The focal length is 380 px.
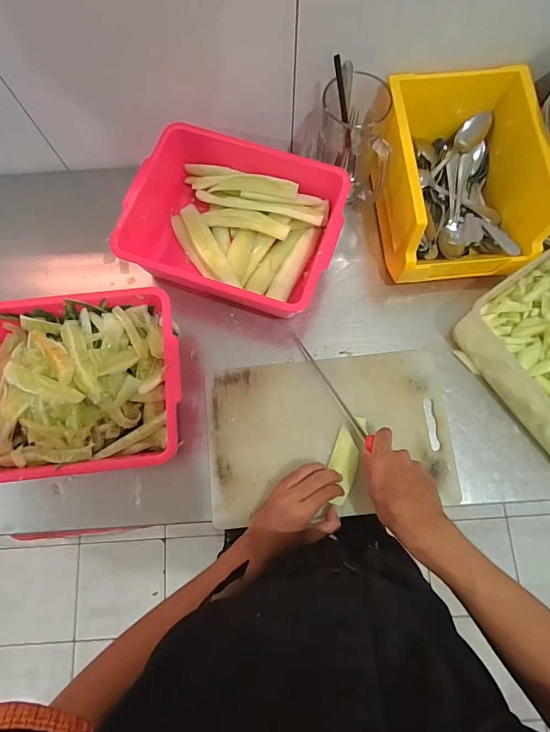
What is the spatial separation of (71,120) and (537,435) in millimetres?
871

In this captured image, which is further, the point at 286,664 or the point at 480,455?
the point at 480,455

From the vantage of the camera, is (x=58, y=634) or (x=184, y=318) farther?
(x=58, y=634)

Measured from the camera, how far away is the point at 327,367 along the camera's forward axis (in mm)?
577

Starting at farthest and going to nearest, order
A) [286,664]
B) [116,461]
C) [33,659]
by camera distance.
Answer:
[33,659]
[116,461]
[286,664]

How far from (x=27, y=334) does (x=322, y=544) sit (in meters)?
0.490

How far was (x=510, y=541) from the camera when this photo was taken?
4.417ft

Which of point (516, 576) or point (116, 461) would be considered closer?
point (116, 461)

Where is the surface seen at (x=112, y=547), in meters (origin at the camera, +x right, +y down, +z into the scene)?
(-0.596, 0.667, 1.395)

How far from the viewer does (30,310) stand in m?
0.523

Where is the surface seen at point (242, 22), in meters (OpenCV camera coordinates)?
(-0.040, -0.427, 0.472)

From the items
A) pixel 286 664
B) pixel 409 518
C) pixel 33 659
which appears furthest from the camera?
pixel 33 659

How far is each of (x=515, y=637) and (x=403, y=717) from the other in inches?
7.22

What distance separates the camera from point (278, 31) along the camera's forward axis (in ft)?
1.561

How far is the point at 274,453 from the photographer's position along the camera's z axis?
1.816 feet

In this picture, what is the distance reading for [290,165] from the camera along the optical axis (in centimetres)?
59.8

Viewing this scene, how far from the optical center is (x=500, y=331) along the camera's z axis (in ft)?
1.843

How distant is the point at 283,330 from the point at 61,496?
416mm

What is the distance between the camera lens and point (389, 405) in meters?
0.568

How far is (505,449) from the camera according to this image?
563mm

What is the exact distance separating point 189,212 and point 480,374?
528mm

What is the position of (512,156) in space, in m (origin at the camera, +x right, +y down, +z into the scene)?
(0.360, -0.319, 0.576)

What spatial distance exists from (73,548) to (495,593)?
143.3 cm
